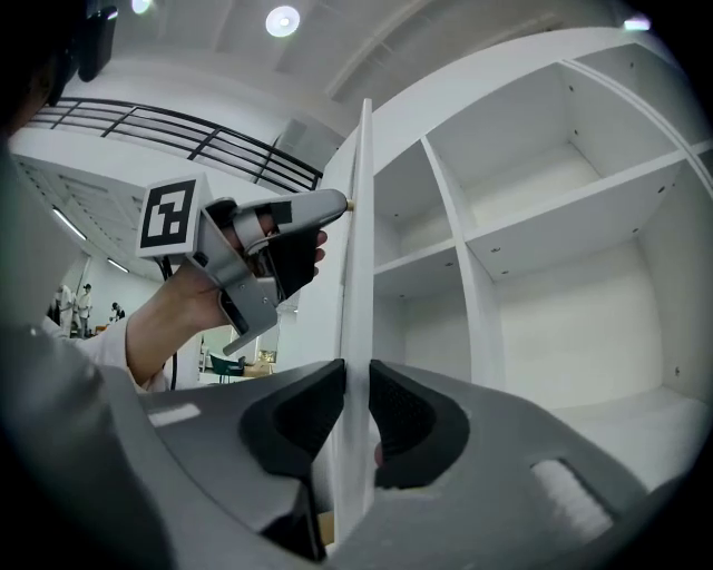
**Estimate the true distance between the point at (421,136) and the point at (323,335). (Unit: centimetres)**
That's roughly 96.4 cm.

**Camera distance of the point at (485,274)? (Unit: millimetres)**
Roughly 263 mm.

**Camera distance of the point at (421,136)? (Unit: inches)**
I'd say 12.4 in.

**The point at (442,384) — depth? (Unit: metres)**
Roughly 0.068 m.

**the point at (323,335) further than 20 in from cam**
Yes

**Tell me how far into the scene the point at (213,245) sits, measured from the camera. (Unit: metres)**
Roughly 0.099 m.

